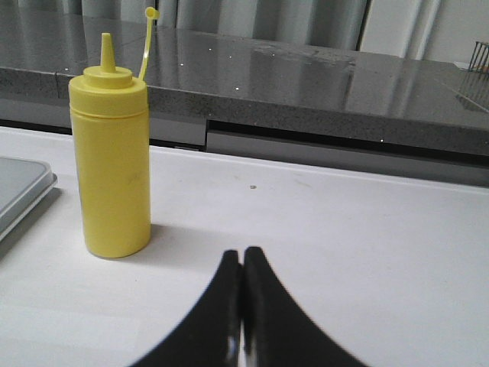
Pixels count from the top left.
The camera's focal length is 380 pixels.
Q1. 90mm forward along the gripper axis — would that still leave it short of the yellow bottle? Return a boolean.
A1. true

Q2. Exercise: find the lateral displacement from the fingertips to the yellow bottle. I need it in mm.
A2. 107mm to the left

